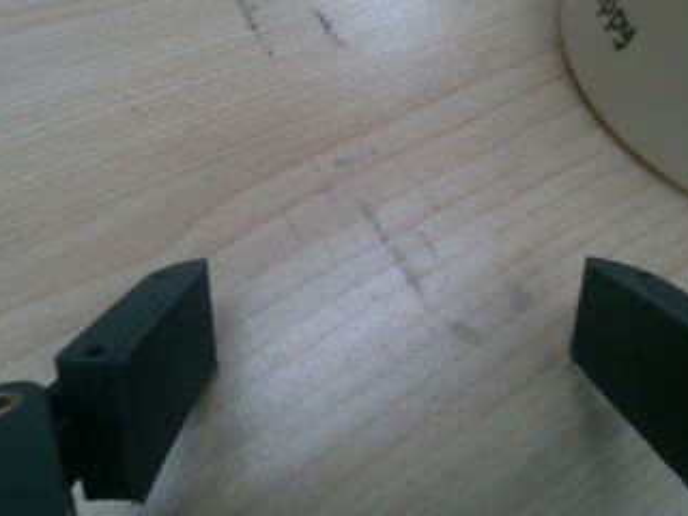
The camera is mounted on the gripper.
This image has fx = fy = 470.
the spot at pixel x=489, y=394 depth (from camera) ... 10.8 centimetres
the spot at pixel x=504, y=52 ↔ the spot at pixel x=121, y=41 distance ... 12.2 centimetres
the spot at pixel x=502, y=213 vs the spot at pixel x=504, y=52 nearer camera ... the spot at pixel x=502, y=213
proximity winner the spot at pixel x=667, y=74 vs the spot at pixel x=52, y=84 ... the spot at pixel x=667, y=74
